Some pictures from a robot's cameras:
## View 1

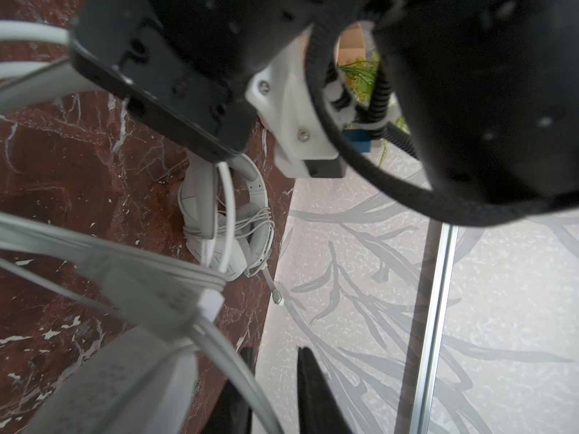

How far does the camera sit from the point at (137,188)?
317 millimeters

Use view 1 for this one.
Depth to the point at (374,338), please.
595 millimeters

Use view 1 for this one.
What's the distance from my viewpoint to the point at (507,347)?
500 millimeters

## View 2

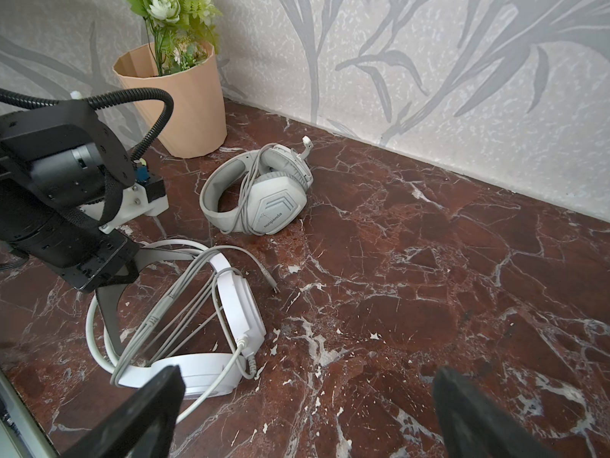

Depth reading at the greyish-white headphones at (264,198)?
407 millimeters

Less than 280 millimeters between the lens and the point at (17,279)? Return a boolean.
false

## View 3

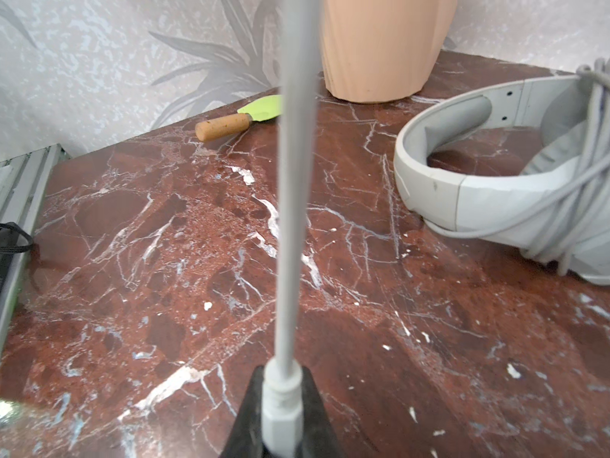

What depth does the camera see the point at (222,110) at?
433 millimeters

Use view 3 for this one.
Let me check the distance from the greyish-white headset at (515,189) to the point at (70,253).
357 millimeters

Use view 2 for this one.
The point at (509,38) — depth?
419 millimeters

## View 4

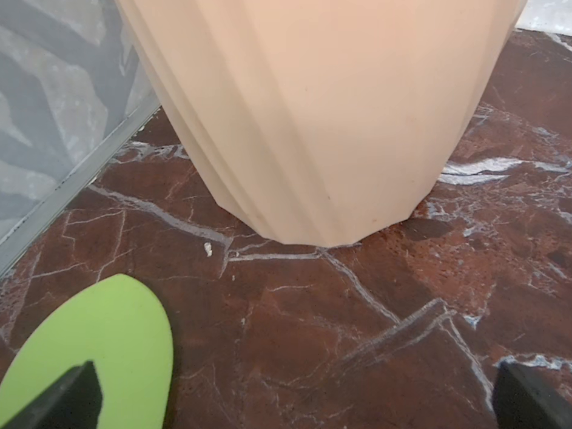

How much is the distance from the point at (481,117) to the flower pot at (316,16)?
218 millimeters

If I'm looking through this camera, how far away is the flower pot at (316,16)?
106 millimeters

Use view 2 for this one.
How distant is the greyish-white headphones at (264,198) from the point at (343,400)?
282 millimeters

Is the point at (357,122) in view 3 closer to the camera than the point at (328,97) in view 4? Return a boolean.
false

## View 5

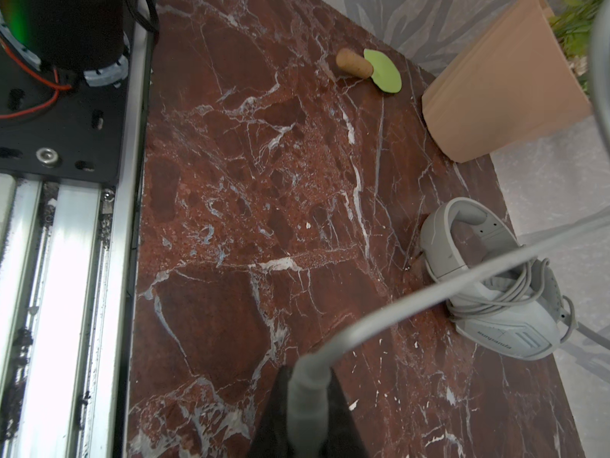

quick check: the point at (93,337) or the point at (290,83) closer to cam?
the point at (93,337)

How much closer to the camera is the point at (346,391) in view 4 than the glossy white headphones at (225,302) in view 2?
100 millimeters

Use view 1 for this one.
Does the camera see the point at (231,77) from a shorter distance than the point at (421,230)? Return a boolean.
true

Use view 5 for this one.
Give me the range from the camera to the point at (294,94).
314 millimeters

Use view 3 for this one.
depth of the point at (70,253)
231 millimeters

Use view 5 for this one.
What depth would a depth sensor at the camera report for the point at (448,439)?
296 millimeters

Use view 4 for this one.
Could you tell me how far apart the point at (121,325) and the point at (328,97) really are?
144 millimeters

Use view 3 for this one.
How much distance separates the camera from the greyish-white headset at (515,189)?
154 millimeters

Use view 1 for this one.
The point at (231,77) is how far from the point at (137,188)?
283 millimeters

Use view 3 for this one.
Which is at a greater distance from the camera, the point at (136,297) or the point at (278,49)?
the point at (278,49)

